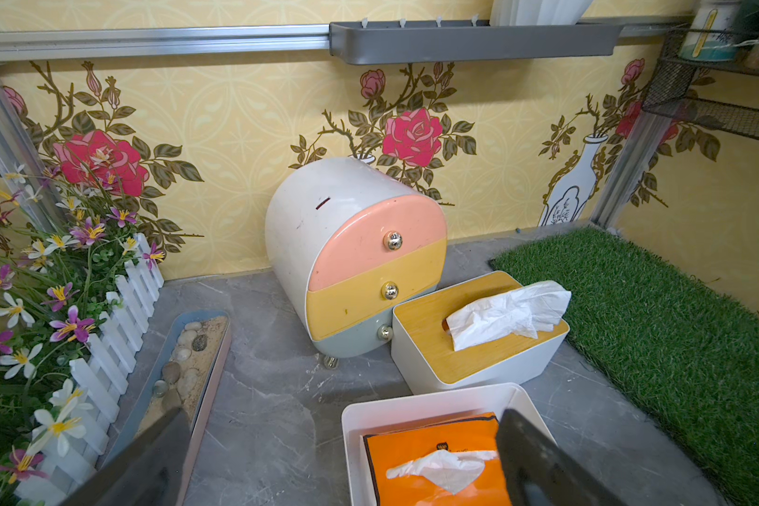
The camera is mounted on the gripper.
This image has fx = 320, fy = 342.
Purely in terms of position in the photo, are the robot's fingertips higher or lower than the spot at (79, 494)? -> Higher
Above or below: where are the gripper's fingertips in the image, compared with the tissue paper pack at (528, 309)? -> Below
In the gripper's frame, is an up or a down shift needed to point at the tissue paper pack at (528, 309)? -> Down
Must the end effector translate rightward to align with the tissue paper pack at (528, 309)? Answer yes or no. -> Yes
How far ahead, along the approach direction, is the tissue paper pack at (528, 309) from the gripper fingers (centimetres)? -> 24.2cm
